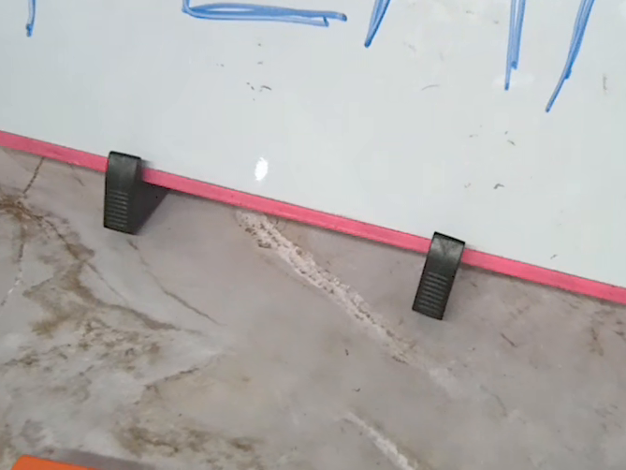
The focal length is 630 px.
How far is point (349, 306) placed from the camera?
0.260 meters

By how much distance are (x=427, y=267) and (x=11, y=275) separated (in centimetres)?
16.5

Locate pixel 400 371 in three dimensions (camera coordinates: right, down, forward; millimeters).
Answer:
(34, 48, 235)

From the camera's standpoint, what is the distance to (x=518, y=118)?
0.234 metres

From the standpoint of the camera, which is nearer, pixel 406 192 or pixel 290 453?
pixel 290 453

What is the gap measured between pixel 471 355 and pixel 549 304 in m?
0.046

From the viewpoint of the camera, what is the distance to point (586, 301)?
258mm

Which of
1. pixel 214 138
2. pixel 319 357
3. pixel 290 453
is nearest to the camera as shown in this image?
pixel 290 453

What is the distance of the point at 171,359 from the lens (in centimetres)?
24.2

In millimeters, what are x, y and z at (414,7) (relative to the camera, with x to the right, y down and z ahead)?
(40, -81, 241)

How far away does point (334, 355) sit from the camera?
0.242 meters

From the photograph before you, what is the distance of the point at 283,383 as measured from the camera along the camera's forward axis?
233 mm

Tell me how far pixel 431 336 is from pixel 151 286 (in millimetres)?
114

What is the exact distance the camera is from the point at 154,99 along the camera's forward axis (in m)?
0.279

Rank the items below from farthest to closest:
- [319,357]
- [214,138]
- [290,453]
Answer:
[214,138] → [319,357] → [290,453]

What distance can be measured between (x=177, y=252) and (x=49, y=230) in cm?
5.6

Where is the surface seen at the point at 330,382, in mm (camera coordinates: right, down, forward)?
(8, 51, 233)

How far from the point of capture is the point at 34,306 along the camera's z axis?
0.263 m

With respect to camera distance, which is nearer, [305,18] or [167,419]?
[167,419]

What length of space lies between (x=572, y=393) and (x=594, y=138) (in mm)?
91

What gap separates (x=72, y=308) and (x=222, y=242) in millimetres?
63

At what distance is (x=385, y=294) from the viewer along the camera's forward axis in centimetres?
26.4

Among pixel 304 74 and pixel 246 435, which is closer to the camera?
pixel 246 435
